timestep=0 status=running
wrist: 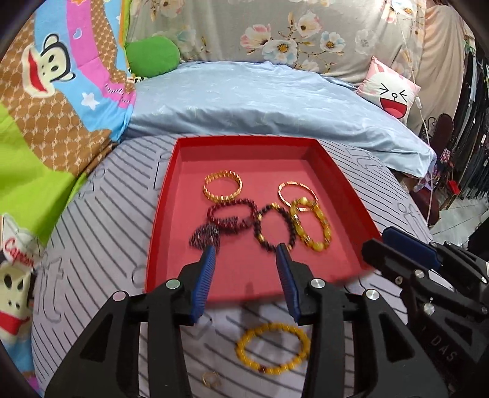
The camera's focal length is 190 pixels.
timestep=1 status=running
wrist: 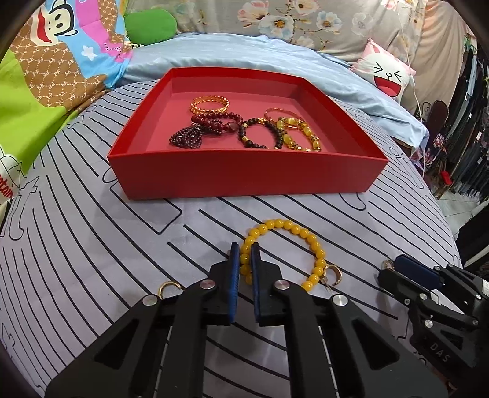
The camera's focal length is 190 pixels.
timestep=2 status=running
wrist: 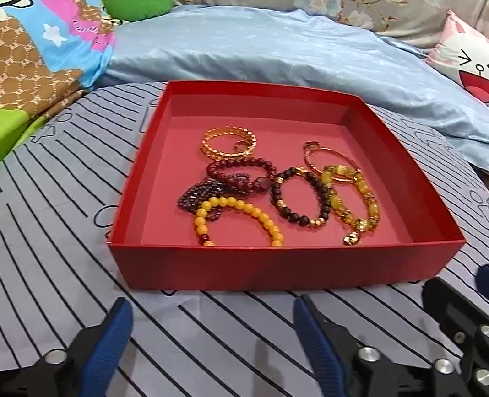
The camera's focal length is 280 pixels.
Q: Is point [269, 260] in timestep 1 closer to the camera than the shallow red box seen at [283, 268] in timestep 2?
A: Yes.
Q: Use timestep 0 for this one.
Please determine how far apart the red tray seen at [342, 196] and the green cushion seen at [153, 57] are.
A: 104 centimeters.
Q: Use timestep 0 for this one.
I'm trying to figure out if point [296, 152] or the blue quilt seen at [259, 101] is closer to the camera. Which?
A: Point [296, 152].
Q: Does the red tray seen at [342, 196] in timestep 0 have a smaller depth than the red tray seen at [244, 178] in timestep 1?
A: No.
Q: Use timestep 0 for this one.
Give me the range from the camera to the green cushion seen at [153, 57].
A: 68 centimeters.
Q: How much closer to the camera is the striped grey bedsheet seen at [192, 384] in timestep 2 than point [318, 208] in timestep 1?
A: 3 centimeters.
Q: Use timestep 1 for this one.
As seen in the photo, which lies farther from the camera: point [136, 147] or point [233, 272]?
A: Point [136, 147].
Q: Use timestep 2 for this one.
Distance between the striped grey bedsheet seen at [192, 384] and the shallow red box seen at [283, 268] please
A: 8 centimeters.
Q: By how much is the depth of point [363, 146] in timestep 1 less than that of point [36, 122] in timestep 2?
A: 14 centimeters.
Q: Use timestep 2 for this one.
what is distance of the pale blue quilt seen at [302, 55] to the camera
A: 52 centimeters.
